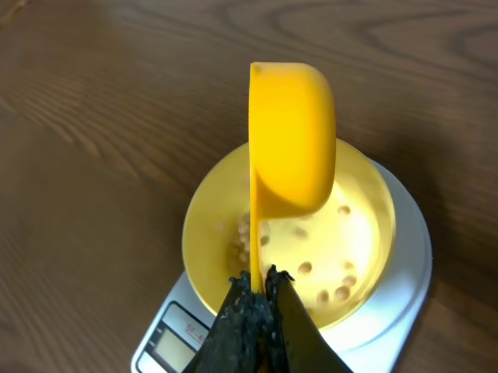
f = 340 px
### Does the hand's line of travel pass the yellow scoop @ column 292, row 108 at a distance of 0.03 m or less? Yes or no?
No

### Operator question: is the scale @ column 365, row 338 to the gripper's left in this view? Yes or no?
No

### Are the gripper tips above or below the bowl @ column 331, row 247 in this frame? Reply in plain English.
In the frame, the gripper tips are below the bowl @ column 331, row 247.

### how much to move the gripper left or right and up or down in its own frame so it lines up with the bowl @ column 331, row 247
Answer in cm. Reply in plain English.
Aligning the claw with the bowl @ column 331, row 247 in the tool frame takes 4.9 cm right and 5.0 cm down.

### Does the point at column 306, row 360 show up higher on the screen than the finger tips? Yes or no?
No.

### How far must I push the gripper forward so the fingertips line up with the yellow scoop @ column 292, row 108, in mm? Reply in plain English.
The axial distance from the jaws to the yellow scoop @ column 292, row 108 is 32 mm.

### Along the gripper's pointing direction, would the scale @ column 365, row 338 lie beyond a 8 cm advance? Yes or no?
No

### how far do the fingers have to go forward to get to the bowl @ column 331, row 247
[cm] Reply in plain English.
In the pointing direction, the distance still to close between the jaws and the bowl @ column 331, row 247 is 10.1 cm.

